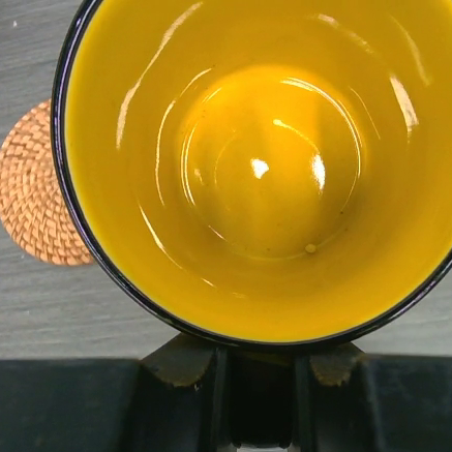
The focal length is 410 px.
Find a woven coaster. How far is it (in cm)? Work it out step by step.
Location: (29, 199)
Edges: (15, 125), (52, 263)
Size in pixels = √((52 - 15)² + (263 - 125)²) = 143 px
Real size ≈ 9.1 cm
Distance from the camera = focal length · real size / size in pixels = 410 · 9.1 / 143 = 26.1 cm
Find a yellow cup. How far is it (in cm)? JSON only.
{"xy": [277, 164], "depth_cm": 13.0}
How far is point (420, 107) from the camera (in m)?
0.10
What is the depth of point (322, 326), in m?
0.09
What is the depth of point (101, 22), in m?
0.08
